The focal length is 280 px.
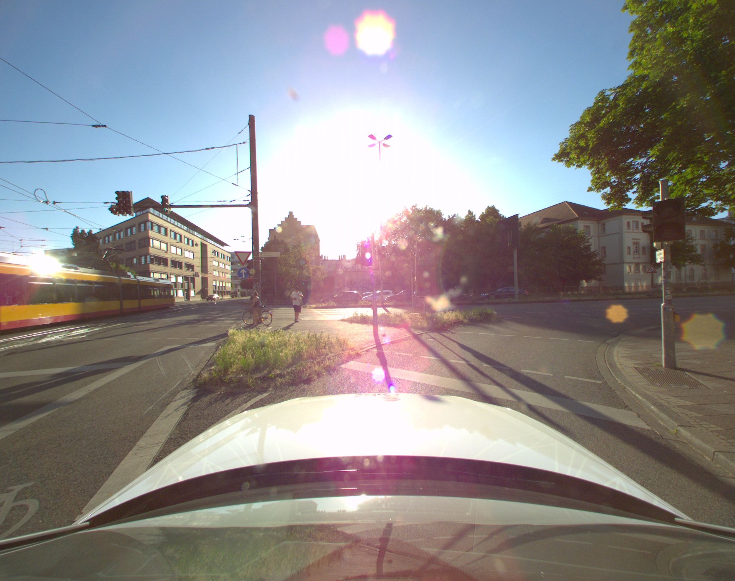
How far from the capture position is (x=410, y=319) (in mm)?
11776

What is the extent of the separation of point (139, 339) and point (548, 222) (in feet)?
207

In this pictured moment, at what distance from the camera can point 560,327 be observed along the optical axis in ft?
35.4

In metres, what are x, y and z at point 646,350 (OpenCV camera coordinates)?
(6.49, 1.45, 6.51)

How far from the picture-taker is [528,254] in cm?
3821

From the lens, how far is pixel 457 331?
10161 millimetres

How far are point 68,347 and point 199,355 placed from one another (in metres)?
4.79

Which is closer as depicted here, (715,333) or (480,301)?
(715,333)

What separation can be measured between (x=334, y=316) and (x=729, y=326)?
632 inches

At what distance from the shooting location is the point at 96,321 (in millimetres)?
17071

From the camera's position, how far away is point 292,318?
16327 mm

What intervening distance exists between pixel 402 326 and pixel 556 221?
177ft

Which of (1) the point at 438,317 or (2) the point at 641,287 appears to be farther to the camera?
(2) the point at 641,287

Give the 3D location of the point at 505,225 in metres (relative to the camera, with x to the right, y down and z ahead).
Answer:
(11.67, -5.45, 24.16)

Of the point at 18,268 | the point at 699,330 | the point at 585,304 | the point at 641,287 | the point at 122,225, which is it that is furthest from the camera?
the point at 122,225

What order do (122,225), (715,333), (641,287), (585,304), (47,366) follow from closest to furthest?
(47,366) → (715,333) → (585,304) → (641,287) → (122,225)

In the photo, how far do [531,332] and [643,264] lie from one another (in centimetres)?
5258

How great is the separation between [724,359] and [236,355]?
9.44m

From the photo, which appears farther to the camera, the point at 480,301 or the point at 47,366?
the point at 480,301

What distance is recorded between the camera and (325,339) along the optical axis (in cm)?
785

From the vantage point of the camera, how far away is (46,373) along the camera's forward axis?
556cm

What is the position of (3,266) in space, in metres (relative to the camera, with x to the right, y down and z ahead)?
(-15.14, -0.91, 11.29)

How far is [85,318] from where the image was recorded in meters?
16.4
